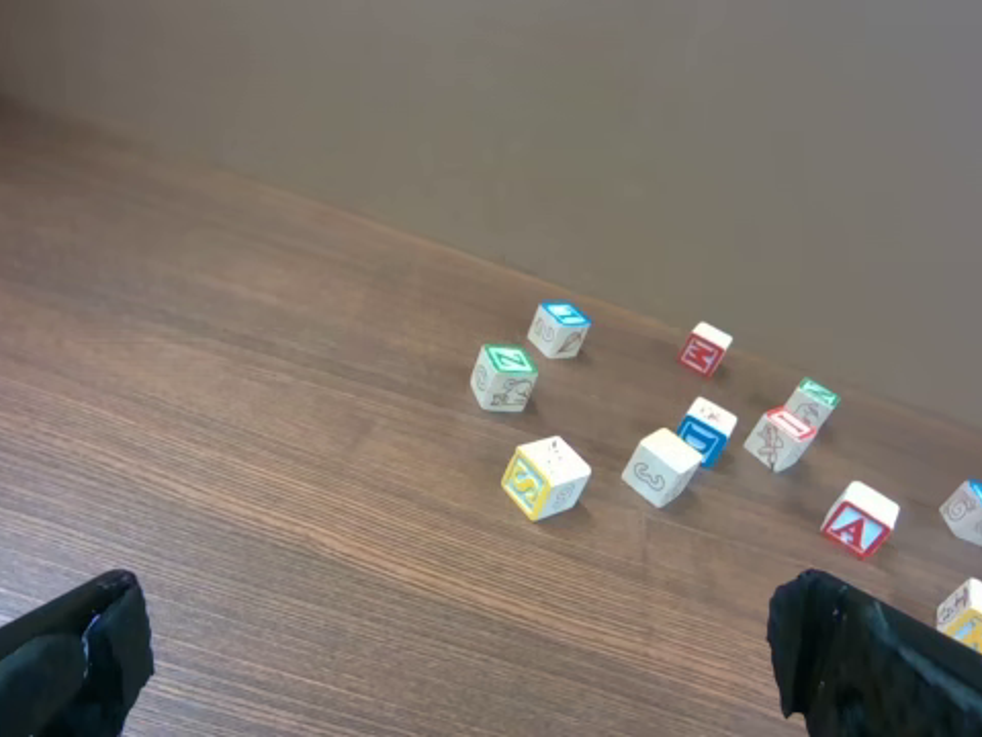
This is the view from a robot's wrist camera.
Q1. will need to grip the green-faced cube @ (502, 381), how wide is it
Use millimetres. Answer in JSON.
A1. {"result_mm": 41}

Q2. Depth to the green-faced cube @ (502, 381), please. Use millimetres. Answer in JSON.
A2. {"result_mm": 405}

